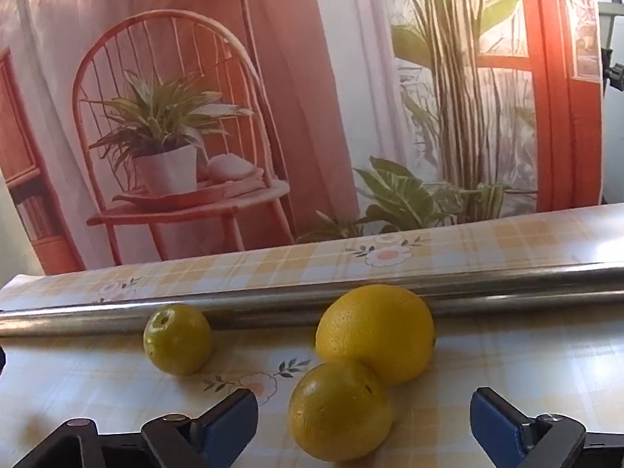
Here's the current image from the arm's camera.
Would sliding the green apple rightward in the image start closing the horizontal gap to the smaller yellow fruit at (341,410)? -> yes
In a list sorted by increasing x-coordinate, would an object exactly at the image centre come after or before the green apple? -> after
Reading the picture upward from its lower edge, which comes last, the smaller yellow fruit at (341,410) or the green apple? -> the green apple
